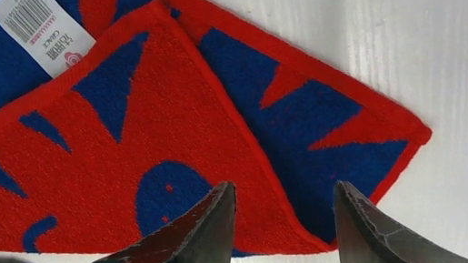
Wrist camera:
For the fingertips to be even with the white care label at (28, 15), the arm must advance 8.0 centimeters.
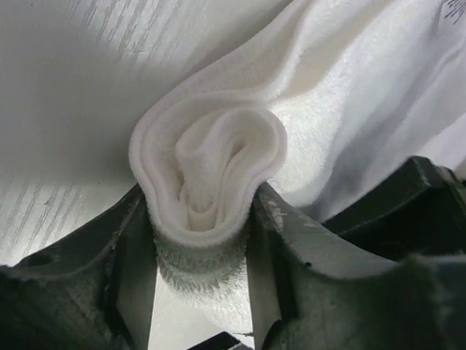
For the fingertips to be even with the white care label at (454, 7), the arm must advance 10.7 centimeters.
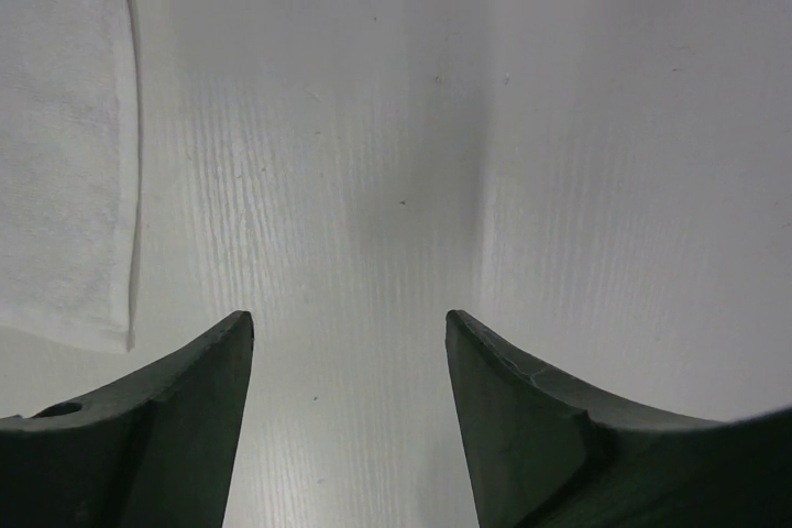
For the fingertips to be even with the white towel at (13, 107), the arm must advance 10.0 centimeters.
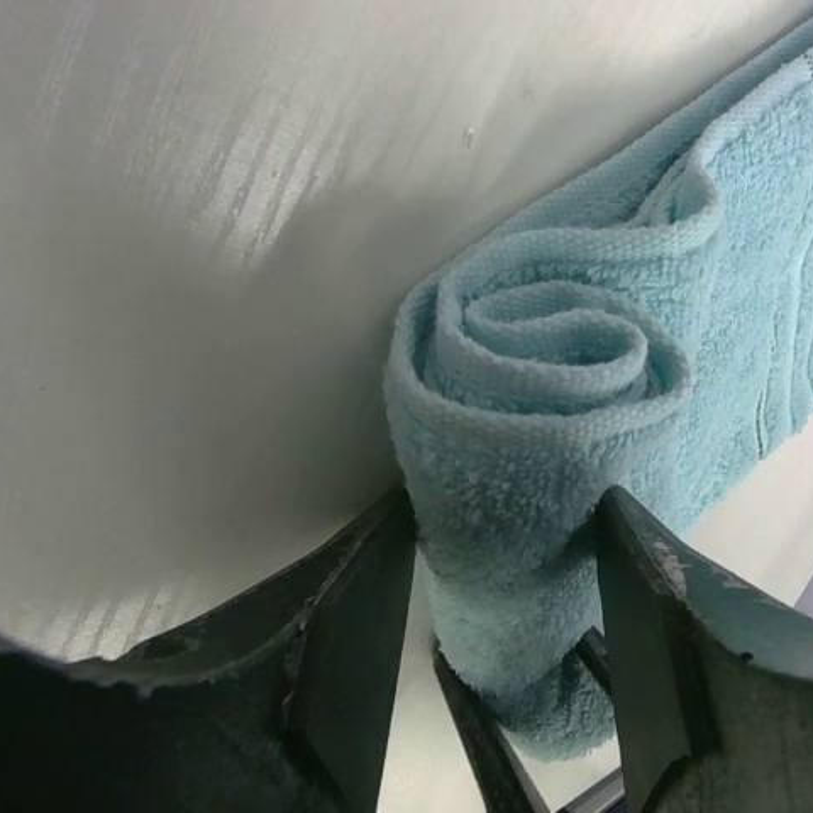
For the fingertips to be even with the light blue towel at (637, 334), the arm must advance 1.2 centimeters.
